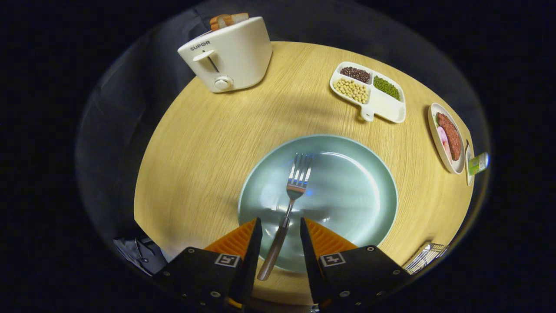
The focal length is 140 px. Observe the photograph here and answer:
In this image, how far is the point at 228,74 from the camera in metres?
0.188

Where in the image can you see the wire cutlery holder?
(425, 256)

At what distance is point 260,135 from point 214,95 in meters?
0.178

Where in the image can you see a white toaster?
(227,54)

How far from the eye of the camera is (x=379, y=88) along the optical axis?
0.203 metres

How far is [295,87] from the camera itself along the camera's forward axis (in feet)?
0.788

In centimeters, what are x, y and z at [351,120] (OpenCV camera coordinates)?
(11.6, -8.0, 20.8)

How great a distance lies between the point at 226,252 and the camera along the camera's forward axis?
7.5cm

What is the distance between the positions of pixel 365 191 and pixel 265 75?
0.321 meters

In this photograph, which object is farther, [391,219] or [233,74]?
[233,74]

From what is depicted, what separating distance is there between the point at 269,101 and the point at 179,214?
0.988 ft

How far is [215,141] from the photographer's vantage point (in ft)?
0.747

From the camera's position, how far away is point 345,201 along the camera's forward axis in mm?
170

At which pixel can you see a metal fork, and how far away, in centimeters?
(290, 204), 17.5 centimeters

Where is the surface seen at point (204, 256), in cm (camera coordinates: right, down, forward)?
(-4.9, 6.8, 6.0)

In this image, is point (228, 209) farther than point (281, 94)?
No

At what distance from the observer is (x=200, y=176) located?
21.5 centimetres

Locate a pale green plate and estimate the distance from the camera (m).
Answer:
[347, 173], 0.178 m

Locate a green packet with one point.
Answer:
(477,162)

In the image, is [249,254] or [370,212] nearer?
[249,254]

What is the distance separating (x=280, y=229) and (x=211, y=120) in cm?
24.7

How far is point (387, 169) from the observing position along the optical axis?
149 mm
